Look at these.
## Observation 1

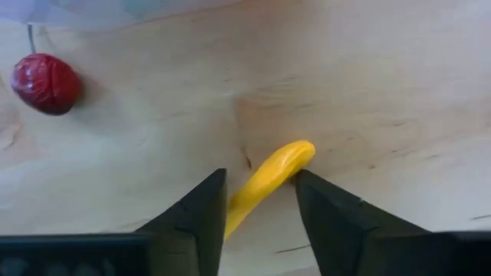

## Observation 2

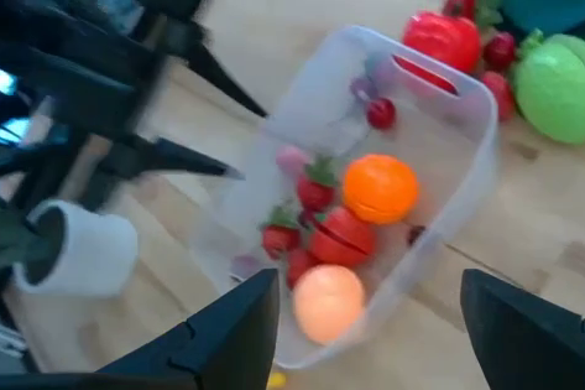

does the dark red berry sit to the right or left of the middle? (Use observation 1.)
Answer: left
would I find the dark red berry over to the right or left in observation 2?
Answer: right
